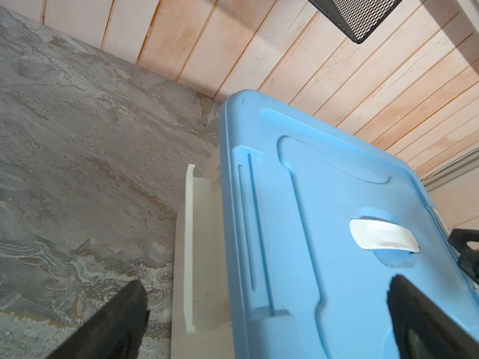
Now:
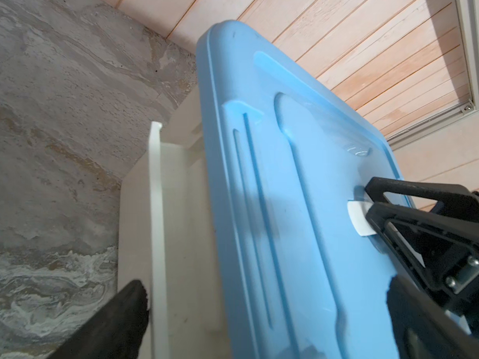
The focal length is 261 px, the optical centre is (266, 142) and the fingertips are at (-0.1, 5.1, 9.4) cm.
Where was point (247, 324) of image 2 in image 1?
[238, 285]
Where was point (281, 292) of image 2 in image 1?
[264, 269]
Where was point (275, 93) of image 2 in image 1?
[279, 136]
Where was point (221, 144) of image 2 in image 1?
[229, 175]
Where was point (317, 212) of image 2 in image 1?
[310, 224]
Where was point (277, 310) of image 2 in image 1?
[260, 280]
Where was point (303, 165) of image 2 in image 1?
[300, 189]
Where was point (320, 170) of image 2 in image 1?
[317, 195]
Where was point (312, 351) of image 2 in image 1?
[284, 312]
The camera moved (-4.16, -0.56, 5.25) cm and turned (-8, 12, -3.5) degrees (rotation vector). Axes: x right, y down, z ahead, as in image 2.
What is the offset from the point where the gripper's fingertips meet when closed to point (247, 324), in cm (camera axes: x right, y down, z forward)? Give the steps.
Same point in image 1: (238, 285)
Lens distortion: small
With the camera's turn undone = (238, 285) rotated by (8, -12, 3.5) degrees = (177, 243)
Shift in y = 243 - 324 = -81 px
Pixels from centre = 243 - 142 = 101 px
Depth = (focal length × move down - pixels from centre × move ahead) / shift = (261 × (-0.56) - 101 × 5.25) / (-81) = (-146.16 - 530.25) / (-81) = -676.41 / (-81) = 8.4 cm
Right of the camera ≈ -0.6 cm
Down from the camera ≈ 5.5 cm
Offset = (right, down, depth) - fingertips = (-0.6, 5.5, 8.4) - (-0.1, 5.1, 9.4) = (-0.5, 0.4, -1.0) cm
Would the fingertips close on that exact spot? yes
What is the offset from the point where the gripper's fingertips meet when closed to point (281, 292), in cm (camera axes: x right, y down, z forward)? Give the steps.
Same point in image 1: (264, 269)
Lens distortion: small
With the camera's turn undone = (264, 269) rotated by (8, -12, 3.5) degrees = (204, 227)
Shift in x = 204 - 281 = -77 px
Pixels from centre = 204 - 266 = -62 px
Depth = (focal length × move right - pixels from centre × move ahead) / shift = (261 × (-4.16) - (-62) × 5.25) / (-77) = (-1085.76 - (-325.5)) / (-77) = -760.26 / (-77) = 9.9 cm
Right of the camera ≈ 0.6 cm
Down from the camera ≈ 5.3 cm
Offset = (right, down, depth) - fingertips = (0.6, 5.3, 9.9) - (-0.1, 5.1, 9.4) = (0.7, 0.2, 0.5) cm
Would the fingertips close on that exact spot? yes
